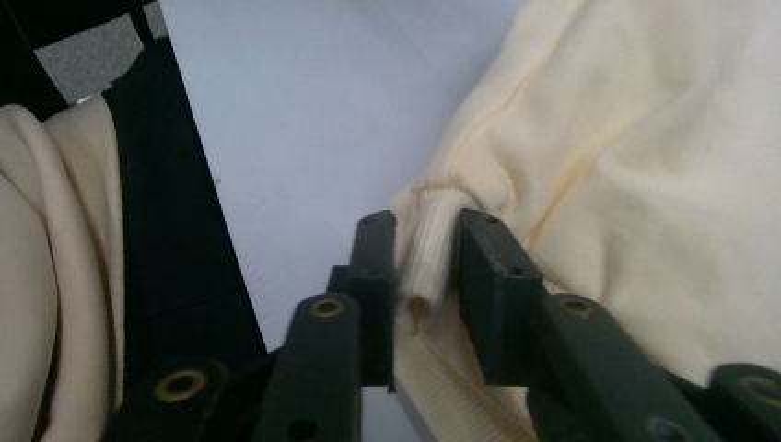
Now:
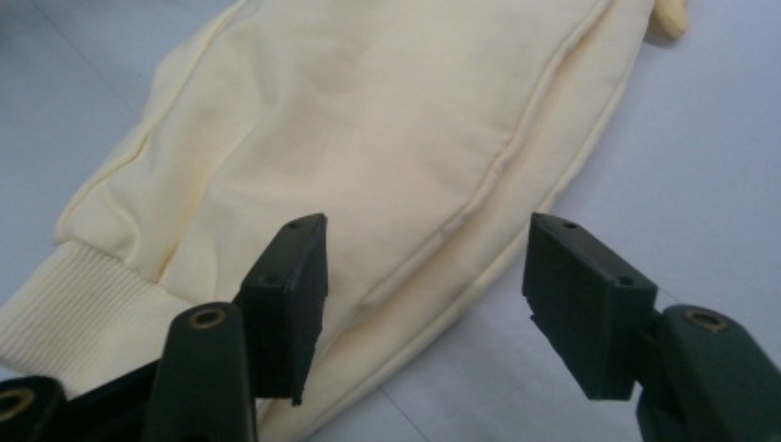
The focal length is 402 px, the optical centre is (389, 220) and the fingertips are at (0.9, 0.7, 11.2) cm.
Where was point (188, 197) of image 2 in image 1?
[561, 171]
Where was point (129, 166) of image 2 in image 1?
[504, 118]
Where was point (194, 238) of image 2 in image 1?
[578, 220]
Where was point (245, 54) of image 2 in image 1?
[645, 13]
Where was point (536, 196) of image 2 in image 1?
out of view
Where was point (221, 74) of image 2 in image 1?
[615, 32]
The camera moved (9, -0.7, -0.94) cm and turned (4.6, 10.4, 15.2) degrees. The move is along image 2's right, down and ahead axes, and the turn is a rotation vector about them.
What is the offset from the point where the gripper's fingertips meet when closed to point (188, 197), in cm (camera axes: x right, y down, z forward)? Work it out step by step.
Match in image 1: (561, 171)
Lens distortion: small
With the camera's turn undone = (561, 171) rotated by (-4.6, -10.4, -15.2) degrees = (466, 174)
Disparity in x = 466 - 188 = 278 px
Pixels from centre = 466 - 389 = 77 px
Depth = (focal length · move right - pixels from centre · move ahead) / disparity = (402 · 9 - 77 · (-0.94)) / 278 = (3618 - (-72.38)) / 278 = 3690.38 / 278 = 13.3 cm
Right of the camera = (x - centre x) · depth / focal length = (188 - 389) · 13.3 / 402 = -6.7 cm
Down from the camera = (y - centre y) · depth / focal length = (197 - 220) · 13.3 / 402 = -0.8 cm
Offset = (right, down, depth) - fingertips = (-6.7, -0.8, 13.3) - (0.9, 0.7, 11.2) = (-7.6, -1.5, 2.1) cm
Between the fingers? no
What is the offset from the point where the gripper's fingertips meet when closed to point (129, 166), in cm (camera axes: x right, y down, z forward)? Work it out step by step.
Match in image 1: (504, 118)
Lens distortion: small
With the camera's turn undone = (504, 118) rotated by (-4.6, -10.4, -15.2) degrees = (403, 138)
Disparity in x = 403 - 129 = 274 px
Pixels from centre = 403 - 389 = 14 px
Depth = (focal length · move right - pixels from centre · move ahead) / disparity = (402 · 9 - 14 · (-0.94)) / 274 = (3618 - (-13.16)) / 274 = 3631.16 / 274 = 13.3 cm
Right of the camera = (x - centre x) · depth / focal length = (129 - 389) · 13.3 / 402 = -8.6 cm
Down from the camera = (y - centre y) · depth / focal length = (166 - 220) · 13.3 / 402 = -1.8 cm
Offset = (right, down, depth) - fingertips = (-8.6, -1.8, 13.3) - (0.9, 0.7, 11.2) = (-9.5, -2.5, 2.1) cm
Between the fingers? no
